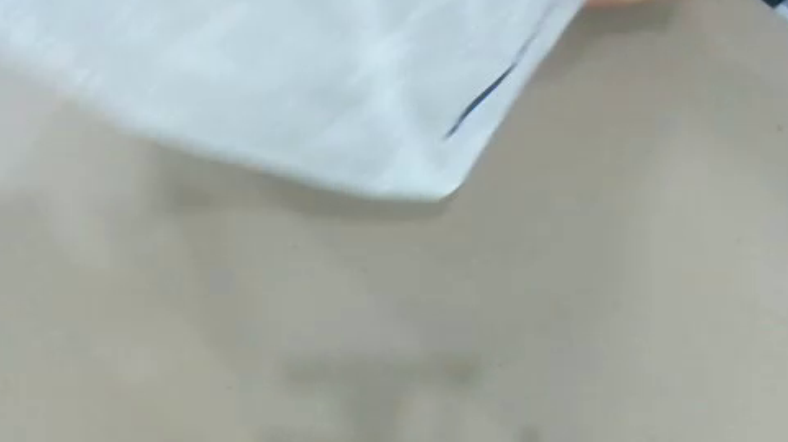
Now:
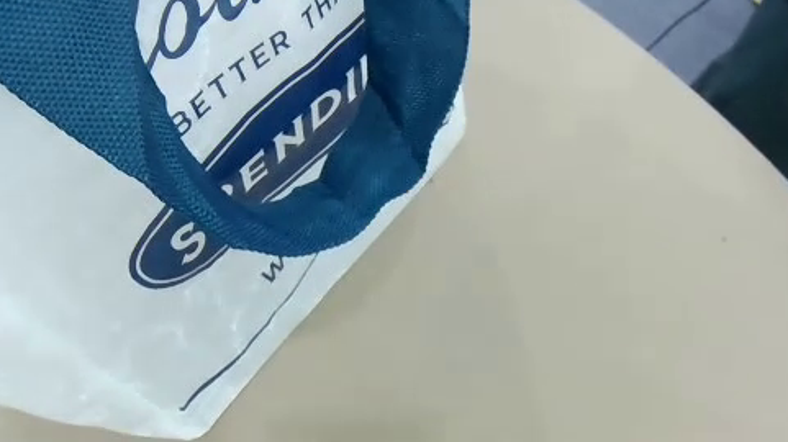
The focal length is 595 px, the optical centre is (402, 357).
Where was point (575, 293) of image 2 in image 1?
[637, 194]
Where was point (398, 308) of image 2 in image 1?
[435, 230]
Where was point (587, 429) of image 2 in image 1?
[670, 351]
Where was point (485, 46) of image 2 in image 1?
out of view
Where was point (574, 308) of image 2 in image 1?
[637, 211]
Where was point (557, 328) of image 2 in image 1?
[622, 235]
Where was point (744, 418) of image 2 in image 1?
out of view
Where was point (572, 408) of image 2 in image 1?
[650, 328]
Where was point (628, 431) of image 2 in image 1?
[714, 349]
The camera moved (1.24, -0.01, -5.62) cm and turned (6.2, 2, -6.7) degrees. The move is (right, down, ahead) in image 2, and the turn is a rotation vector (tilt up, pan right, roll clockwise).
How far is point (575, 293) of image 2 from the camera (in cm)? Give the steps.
Match in image 1: (637, 194)
Lens distortion: too large to triangulate
Depth ≈ 34.5 cm
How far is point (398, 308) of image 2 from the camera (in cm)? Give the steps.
Match in image 1: (435, 230)
Lens distortion: small
Corrected for the turn = (435, 230) rotated by (-6.2, -2, 6.7) degrees = (424, 299)
Parallax in x = 424 − 398 = 26 px
Pixels from centre = 424 − 402 = 22 px
Depth = (focal length × move right − pixels from centre × move ahead) / parallax = (595 × 1.24 − 22 × (-5.62)) / 26 = (737.8 − (-123.64)) / 26 = 861.44 / 26 = 33.1 cm
